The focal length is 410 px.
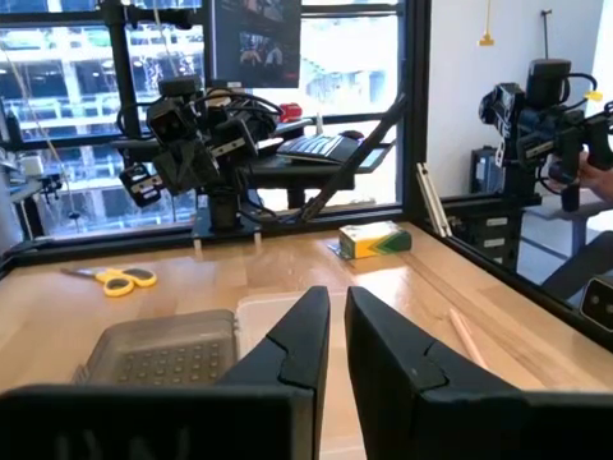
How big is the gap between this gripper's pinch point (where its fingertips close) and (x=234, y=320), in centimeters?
37.7

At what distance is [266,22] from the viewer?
3.824 feet

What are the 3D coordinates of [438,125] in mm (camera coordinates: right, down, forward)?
(881, -693, 2774)

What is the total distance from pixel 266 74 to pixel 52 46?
2.002 metres

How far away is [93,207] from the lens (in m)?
2.605

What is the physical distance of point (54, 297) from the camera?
573 millimetres

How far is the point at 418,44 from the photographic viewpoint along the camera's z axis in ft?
2.452

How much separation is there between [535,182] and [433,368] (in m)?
0.914

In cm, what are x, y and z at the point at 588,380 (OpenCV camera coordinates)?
(25.8, 13.8, 37.8)

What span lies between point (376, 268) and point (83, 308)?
0.406 meters

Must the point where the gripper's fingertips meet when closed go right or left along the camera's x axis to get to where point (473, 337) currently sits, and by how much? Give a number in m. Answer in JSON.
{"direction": "right", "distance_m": 0.169}

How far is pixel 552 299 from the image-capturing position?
48.3 centimetres

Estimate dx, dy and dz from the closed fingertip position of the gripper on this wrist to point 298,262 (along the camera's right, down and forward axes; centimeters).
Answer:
(-2.2, 3.1, 54.1)

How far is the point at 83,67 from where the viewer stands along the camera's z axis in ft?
8.309

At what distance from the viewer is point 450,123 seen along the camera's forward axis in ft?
9.104

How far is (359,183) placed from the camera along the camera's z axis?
935 millimetres

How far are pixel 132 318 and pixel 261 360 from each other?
0.494 meters

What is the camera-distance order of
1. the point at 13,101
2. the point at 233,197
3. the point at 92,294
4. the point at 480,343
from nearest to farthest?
the point at 480,343 < the point at 92,294 < the point at 233,197 < the point at 13,101

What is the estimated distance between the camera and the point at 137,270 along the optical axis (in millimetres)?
642

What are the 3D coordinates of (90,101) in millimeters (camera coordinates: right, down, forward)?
(-1372, -813, 2590)

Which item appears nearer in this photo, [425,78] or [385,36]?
[425,78]

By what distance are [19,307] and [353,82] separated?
2.776 m

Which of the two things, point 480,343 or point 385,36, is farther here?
point 385,36

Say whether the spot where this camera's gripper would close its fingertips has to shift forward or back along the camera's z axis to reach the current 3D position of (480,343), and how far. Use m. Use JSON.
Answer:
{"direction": "forward", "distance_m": 0.324}

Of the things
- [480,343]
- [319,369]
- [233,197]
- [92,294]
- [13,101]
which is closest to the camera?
[319,369]

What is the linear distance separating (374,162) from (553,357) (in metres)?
0.537

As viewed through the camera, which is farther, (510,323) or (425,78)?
(425,78)
